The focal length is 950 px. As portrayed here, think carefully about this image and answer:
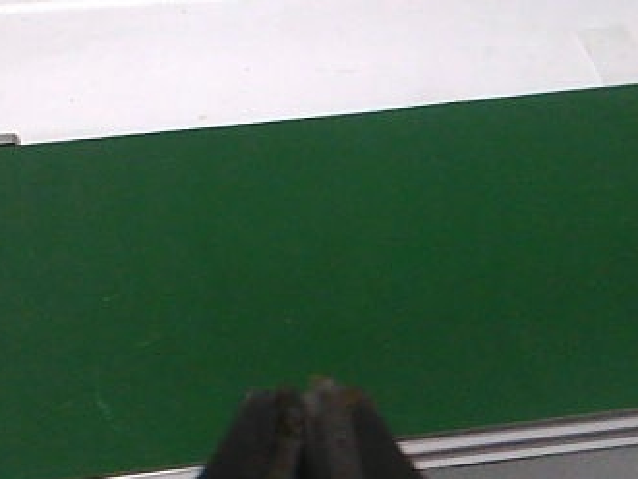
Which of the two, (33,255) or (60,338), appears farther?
(33,255)

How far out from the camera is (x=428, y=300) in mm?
332

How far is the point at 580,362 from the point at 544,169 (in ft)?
0.290

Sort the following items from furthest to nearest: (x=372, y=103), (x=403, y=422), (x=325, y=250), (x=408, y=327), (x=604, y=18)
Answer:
(x=604, y=18) > (x=372, y=103) > (x=325, y=250) > (x=408, y=327) > (x=403, y=422)

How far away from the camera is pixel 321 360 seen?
31.6 centimetres

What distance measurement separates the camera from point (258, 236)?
350 mm

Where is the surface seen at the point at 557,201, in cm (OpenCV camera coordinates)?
(9.0, -1.4, 36.2)

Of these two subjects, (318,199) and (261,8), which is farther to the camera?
(261,8)

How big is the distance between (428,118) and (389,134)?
18mm

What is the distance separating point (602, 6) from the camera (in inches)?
21.58

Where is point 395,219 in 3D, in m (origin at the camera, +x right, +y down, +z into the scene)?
(0.029, -0.008, 0.356)

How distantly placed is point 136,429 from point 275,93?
0.804ft

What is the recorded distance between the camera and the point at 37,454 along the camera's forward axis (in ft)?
0.965

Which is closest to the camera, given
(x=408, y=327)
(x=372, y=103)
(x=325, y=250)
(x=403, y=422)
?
(x=403, y=422)

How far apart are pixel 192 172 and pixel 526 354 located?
0.145 metres

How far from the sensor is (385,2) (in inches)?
21.60

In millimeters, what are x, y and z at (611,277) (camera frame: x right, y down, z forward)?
(103, 13, 338)

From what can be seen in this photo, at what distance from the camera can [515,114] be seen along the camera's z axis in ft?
1.282

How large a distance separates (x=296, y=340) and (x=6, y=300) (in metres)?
0.103

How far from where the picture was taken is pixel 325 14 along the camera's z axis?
0.542 meters

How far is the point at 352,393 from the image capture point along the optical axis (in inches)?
4.27

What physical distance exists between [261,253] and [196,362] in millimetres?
50
